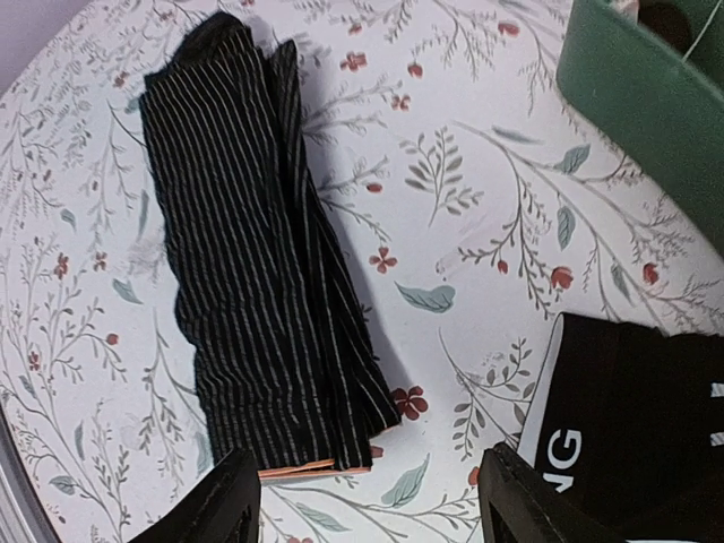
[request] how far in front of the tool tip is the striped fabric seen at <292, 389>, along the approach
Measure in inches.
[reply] 2.2 in more.
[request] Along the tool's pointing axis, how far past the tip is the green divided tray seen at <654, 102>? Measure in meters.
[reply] 0.084 m ahead.
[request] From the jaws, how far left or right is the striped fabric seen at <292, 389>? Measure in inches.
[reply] Around 1.2 in left.
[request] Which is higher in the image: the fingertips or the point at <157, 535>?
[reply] In the image, the fingertips appear higher than the point at <157, 535>.
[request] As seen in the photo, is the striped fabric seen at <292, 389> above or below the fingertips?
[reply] The striped fabric seen at <292, 389> appears above the fingertips in the photo.
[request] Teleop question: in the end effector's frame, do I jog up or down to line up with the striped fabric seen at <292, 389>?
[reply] For pointing at the striped fabric seen at <292, 389>, the required vertical shift in the gripper's frame is down.
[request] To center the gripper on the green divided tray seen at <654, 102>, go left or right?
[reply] For the green divided tray seen at <654, 102>, it's right.
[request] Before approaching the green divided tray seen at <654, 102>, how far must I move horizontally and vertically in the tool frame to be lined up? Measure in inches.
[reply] Aligning the claw with the green divided tray seen at <654, 102> in the gripper's own frame takes 5.1 in right and 3.9 in up.
